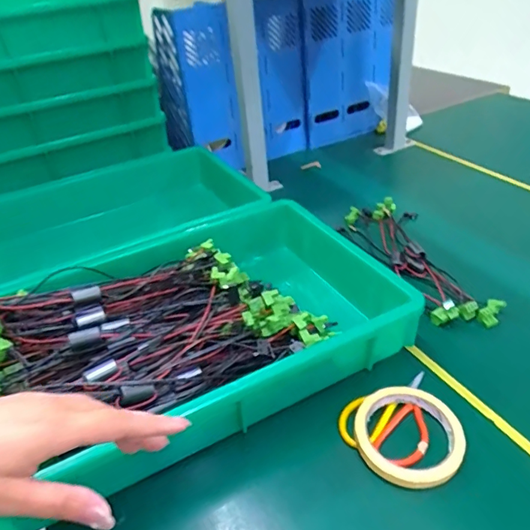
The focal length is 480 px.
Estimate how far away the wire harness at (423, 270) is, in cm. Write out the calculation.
Edges: (363, 208), (488, 328)
Actual span ≈ 24.4 cm
Span in pixels = √((488 − 363)² + (328 − 208)²) = 173 px
Distance from the camera = focal length × actual span / span in pixels = 480 × 24.4 / 173 = 67.7 cm
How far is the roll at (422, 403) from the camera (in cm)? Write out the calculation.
Edges: (354, 437), (465, 437)
Actual span ≈ 10.2 cm
Span in pixels = 465 − 354 = 111 px
Distance from the camera = focal length × actual span / span in pixels = 480 × 10.2 / 111 = 44.1 cm
